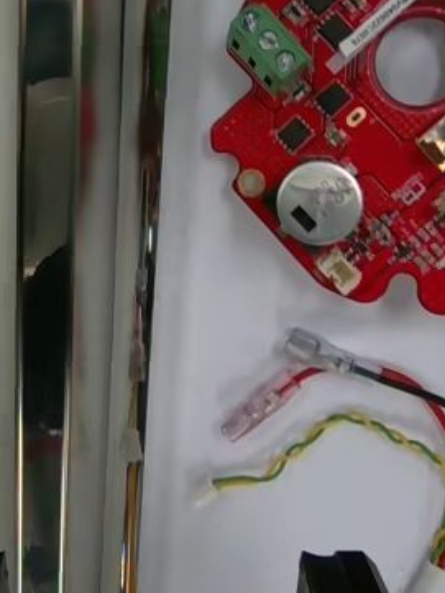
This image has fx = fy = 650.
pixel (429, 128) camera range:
13 centimeters
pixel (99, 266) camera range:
13 centimeters
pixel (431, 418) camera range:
16 centimeters
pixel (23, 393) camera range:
13 centimeters
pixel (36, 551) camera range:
14 centimeters
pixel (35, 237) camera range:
12 centimeters
